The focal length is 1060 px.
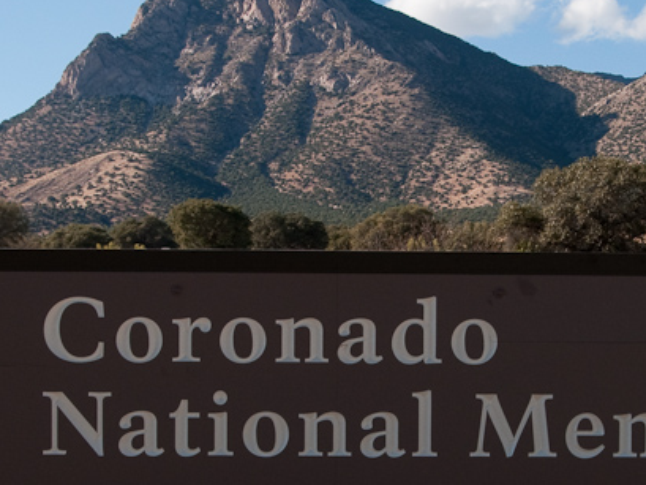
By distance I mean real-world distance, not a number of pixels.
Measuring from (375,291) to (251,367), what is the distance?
0.65 metres

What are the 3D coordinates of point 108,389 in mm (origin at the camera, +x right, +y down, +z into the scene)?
(-960, 663, 4777)

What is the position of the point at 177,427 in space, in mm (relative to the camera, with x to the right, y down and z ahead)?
(-647, 829, 4730)

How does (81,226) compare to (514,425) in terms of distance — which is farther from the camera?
(81,226)

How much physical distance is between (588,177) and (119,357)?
52.4m

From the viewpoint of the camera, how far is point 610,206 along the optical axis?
52.5m

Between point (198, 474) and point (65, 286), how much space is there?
3.39 ft

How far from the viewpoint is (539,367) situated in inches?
184

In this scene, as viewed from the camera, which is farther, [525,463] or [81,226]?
[81,226]

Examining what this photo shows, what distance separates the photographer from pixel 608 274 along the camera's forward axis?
4.70m

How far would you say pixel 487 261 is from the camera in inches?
184

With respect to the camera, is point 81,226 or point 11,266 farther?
point 81,226

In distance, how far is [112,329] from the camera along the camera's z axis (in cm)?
481

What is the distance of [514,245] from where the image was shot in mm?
55628

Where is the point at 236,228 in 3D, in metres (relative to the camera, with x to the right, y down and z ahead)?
(-5.72, -0.86, 71.03)

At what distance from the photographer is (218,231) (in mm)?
69379

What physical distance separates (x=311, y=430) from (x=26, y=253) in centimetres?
147

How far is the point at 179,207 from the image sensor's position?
71.7 meters

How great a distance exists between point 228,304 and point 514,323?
1284mm

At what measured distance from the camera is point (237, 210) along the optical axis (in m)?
73.2

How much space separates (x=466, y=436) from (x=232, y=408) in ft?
3.45
